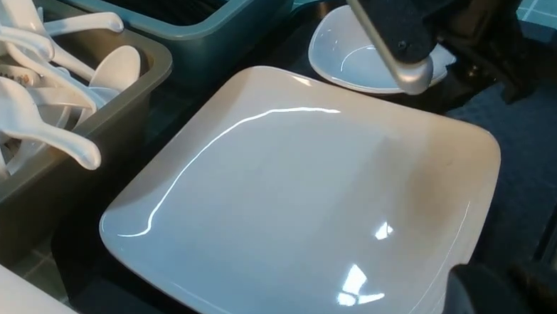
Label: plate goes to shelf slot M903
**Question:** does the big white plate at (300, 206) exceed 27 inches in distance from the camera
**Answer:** no

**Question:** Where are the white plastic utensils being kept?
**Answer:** In the bin on the left

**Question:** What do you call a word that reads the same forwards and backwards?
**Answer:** A palindrome

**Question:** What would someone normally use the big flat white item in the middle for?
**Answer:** Serving or eating food

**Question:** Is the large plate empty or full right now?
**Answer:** Empty

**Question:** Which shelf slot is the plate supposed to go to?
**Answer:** The plate goes to shelf slot M903.

